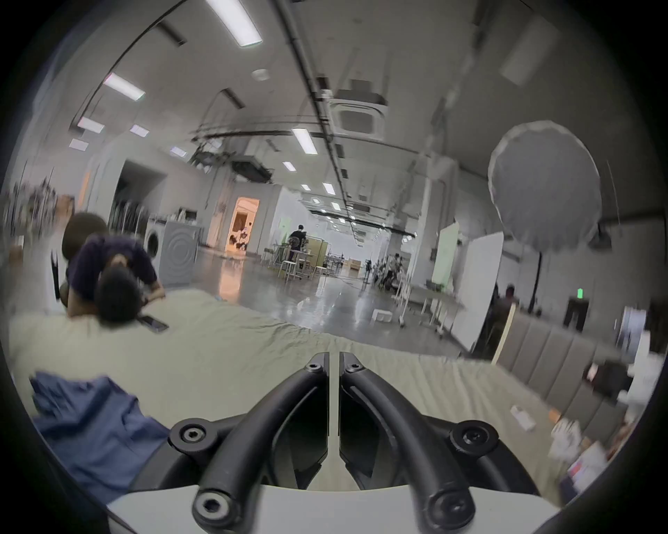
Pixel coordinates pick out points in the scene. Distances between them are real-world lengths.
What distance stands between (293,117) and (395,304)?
5.869 m

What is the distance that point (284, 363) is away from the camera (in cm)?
61.2

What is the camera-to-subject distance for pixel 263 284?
393.8 cm

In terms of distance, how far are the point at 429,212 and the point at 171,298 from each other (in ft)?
21.217

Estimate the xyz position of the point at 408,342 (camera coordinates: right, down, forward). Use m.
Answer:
(1.027, 1.030, 2.482)

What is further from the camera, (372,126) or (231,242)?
(231,242)

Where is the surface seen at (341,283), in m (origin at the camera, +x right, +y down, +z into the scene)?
(0.227, 0.503, 6.188)

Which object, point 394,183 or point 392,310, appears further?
point 394,183

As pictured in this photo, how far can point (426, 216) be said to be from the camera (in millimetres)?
5651

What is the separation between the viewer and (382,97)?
2.323 m

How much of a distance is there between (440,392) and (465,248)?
371.4 cm

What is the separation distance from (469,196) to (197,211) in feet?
32.705

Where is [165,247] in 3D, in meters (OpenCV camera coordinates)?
(-1.950, -0.237, 1.748)

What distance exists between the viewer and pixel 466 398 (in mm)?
541

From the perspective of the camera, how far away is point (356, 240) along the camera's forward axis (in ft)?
24.893

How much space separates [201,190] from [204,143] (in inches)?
71.68

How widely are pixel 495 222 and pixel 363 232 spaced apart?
5210 mm

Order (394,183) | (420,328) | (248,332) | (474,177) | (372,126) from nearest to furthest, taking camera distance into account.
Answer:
(248,332)
(372,126)
(420,328)
(474,177)
(394,183)

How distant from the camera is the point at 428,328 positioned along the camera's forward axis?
3445 millimetres

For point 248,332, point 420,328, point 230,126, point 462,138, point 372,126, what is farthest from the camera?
point 230,126

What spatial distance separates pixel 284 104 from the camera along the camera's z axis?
3990mm

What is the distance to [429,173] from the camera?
434.5cm

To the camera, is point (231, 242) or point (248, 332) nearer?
point (248, 332)
